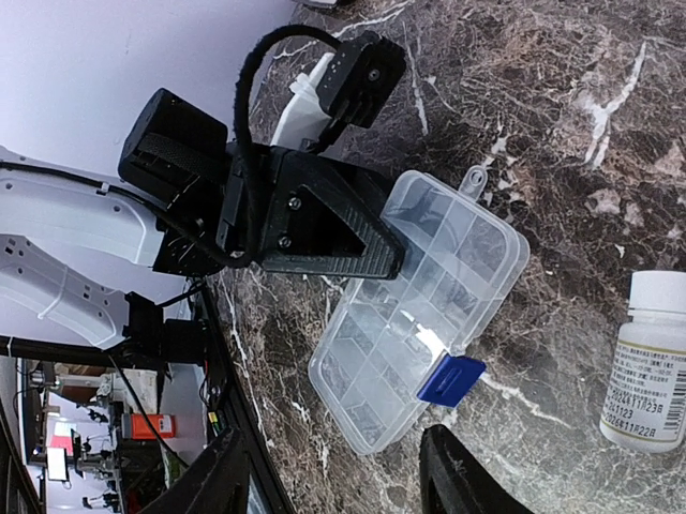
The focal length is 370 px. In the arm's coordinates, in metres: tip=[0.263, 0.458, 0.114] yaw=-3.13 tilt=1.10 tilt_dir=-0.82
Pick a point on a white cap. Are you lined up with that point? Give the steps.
White cap: pixel (649, 289)
Where the gripper would land, going straight down: (507, 400)
Error right in the image ≈ 0.073 m
Error up in the image ≈ 0.038 m
Image right, in the arm's axes = (cos(yaw), sin(yaw)) = (cos(-3.13), sin(-3.13)) = (-1.000, -0.012)
Image up, in the arm's axes = (-sin(yaw), cos(yaw)) = (0.012, -1.000)
Move = error right × image right + error up × image up = 0.073 × (-1.000, -0.012) + 0.038 × (0.012, -1.000) = (-0.073, -0.039) m
New position = tip + move = (0.263, 0.458) + (-0.073, -0.039) = (0.190, 0.419) m
Distance to move = √((-0.073)² + (-0.039)²) = 0.083 m
Lined up (within 0.02 m)? 0.083 ≥ 0.02, so no
